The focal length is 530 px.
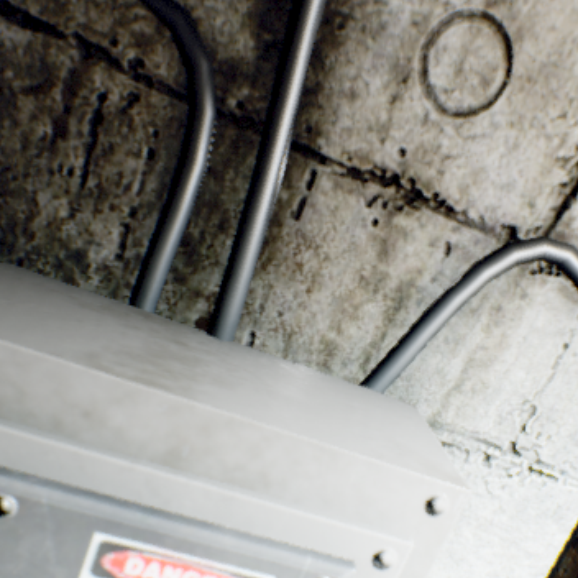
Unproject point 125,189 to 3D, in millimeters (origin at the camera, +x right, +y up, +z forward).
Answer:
(-210, 126, 747)

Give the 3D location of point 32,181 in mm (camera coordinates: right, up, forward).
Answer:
(-325, 132, 745)

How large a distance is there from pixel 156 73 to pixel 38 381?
1.35 ft

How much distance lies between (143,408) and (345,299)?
0.36 metres

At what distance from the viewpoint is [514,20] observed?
25.7 inches

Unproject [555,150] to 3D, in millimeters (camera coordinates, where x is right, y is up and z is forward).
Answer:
(366, 187, 702)

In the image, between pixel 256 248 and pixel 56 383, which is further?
pixel 256 248

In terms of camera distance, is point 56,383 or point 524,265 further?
point 524,265

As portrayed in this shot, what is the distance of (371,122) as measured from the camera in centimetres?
71

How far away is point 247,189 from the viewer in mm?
742

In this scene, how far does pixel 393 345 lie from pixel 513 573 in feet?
1.64

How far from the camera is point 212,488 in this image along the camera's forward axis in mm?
503

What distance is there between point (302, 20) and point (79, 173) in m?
0.34

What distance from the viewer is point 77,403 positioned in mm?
499

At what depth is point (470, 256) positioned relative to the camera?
76 cm

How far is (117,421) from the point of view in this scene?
0.50m

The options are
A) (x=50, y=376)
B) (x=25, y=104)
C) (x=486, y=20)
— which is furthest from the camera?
(x=25, y=104)

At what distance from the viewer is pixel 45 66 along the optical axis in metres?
0.71

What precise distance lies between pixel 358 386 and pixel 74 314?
377mm

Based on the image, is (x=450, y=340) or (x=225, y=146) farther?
(x=450, y=340)

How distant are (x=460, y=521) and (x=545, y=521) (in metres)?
0.16

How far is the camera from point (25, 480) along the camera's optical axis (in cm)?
49

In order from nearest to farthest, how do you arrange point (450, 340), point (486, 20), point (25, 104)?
1. point (486, 20)
2. point (25, 104)
3. point (450, 340)
